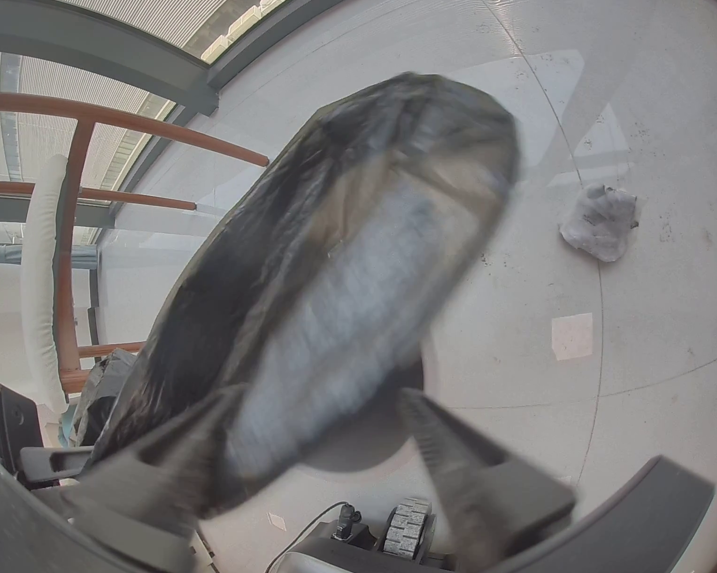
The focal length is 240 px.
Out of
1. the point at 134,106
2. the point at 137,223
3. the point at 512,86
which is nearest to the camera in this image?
the point at 512,86

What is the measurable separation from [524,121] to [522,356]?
1.158 ft

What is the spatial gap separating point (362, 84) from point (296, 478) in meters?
0.944

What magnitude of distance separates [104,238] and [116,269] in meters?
0.614

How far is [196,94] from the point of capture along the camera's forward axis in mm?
513

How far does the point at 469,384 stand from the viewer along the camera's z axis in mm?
361

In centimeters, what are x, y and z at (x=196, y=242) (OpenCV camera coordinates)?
(-51.6, -13.7, 66.3)

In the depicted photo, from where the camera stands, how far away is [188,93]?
0.491 m

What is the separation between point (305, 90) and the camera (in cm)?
45.2

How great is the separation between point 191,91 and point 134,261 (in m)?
0.941

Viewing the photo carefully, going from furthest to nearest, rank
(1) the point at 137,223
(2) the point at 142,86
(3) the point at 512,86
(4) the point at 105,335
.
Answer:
(4) the point at 105,335 → (1) the point at 137,223 → (2) the point at 142,86 → (3) the point at 512,86

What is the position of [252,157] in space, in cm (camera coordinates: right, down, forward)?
(-23.1, -28.7, 46.3)

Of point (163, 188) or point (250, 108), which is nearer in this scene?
point (250, 108)

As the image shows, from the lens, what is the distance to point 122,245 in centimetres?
106.0

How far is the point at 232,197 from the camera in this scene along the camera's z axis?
57.1 cm

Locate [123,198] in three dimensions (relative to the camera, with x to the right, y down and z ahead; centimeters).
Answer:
(-61.6, -22.9, 43.7)

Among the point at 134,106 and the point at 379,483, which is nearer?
the point at 379,483

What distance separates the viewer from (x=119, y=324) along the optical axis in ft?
3.875

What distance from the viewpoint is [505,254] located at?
330 mm

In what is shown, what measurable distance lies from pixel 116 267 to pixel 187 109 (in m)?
1.255

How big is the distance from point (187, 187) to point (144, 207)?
0.482 m

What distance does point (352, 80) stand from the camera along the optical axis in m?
0.403

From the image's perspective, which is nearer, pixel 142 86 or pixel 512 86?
pixel 512 86
